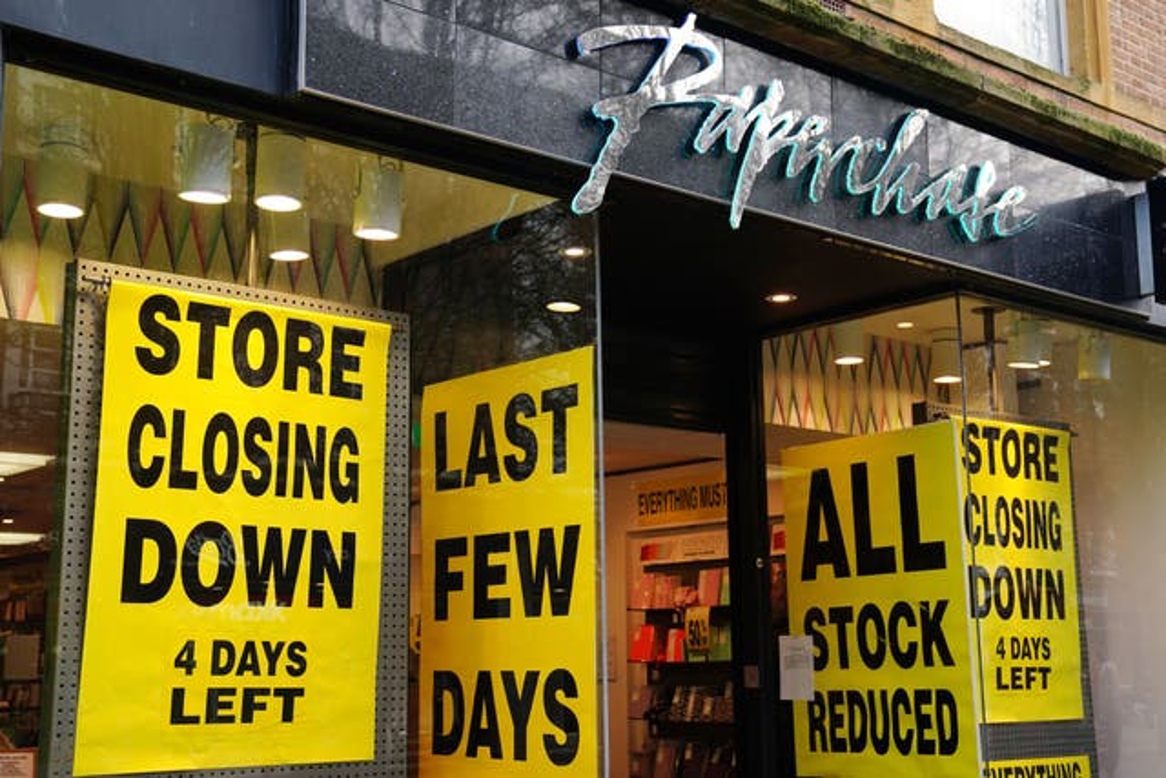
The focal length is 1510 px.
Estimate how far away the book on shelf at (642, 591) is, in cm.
1227.0
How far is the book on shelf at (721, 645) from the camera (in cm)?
1100.8
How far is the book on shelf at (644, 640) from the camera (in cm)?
1198.4
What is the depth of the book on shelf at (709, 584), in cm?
1116.4
